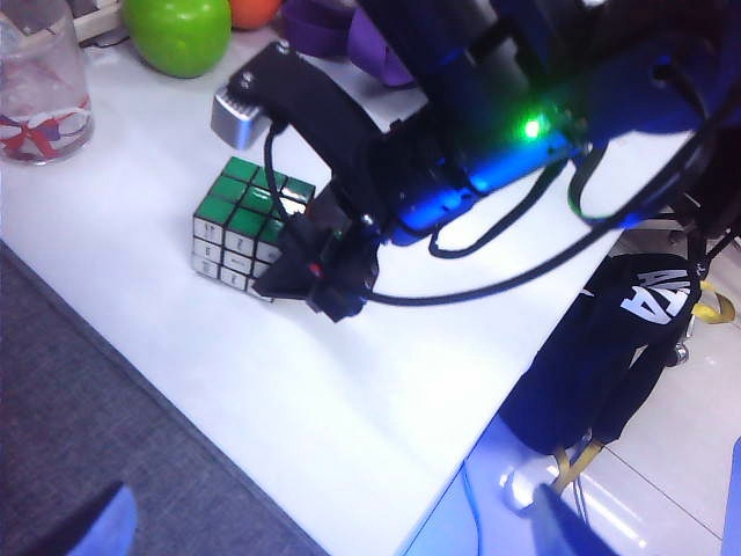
Robot hand: nearer to the green apple or to the cube at column 237, row 226?
The cube

